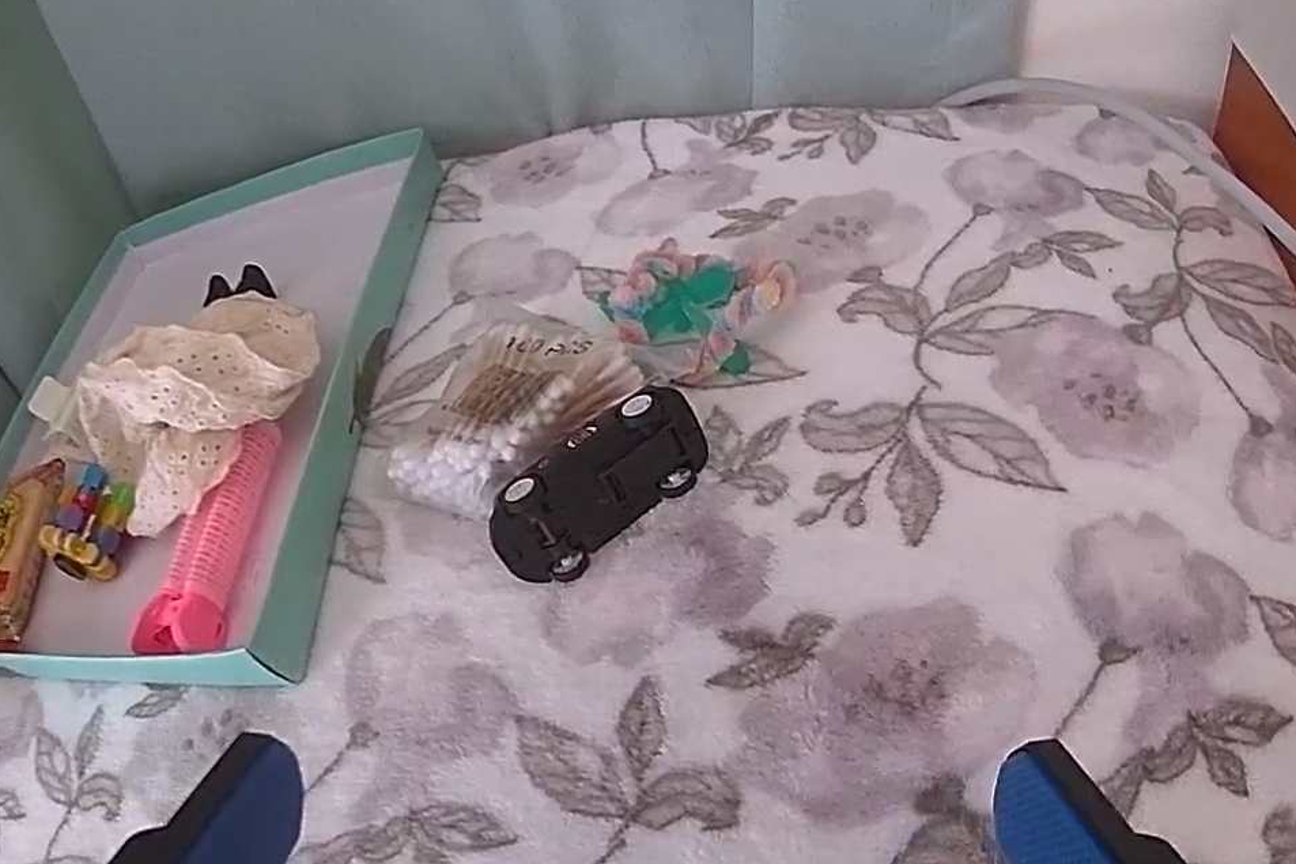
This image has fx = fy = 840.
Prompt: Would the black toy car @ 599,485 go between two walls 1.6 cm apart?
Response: no

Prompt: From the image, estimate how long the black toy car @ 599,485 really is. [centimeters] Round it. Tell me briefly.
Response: 8 cm or so.

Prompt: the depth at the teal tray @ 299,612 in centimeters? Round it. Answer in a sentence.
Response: I'd say 26 cm.

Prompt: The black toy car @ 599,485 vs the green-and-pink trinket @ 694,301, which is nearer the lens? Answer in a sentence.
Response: The black toy car sits closer.

